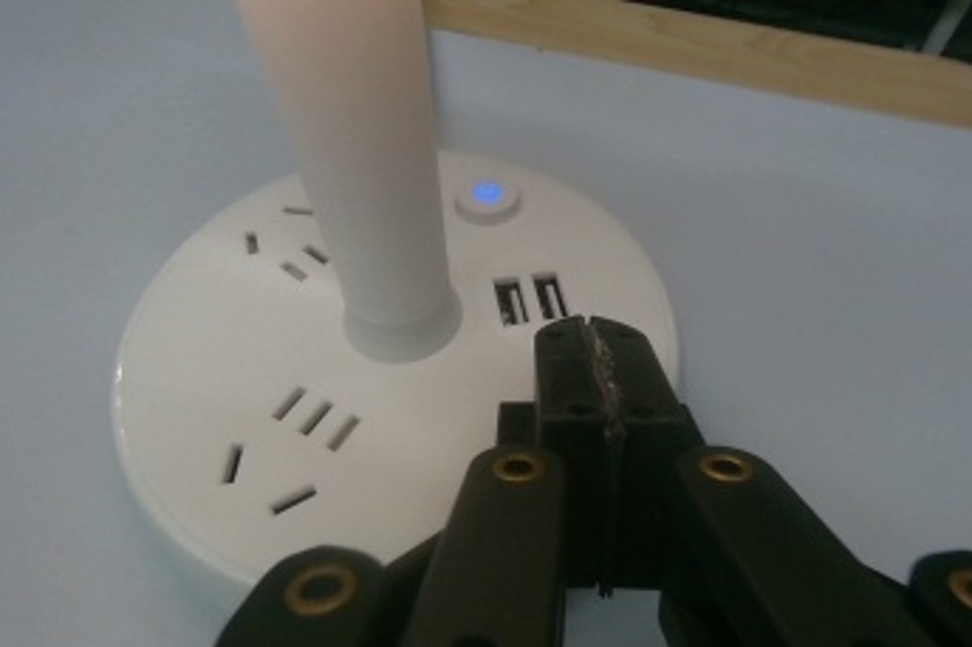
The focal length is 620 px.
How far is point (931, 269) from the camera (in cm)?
18.7
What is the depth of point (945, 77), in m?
0.298
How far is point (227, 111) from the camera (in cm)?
22.1
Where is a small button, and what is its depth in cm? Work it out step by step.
Pixel: (490, 196)
Opposite edges: (460, 195), (515, 208)
Apparent span = √((515 - 460)² + (208 - 195)²) = 57 px
Actual span ≈ 1.4 cm
Depth = focal length · actual span / apparent span = 620 · 1.4 / 57 = 15.2 cm
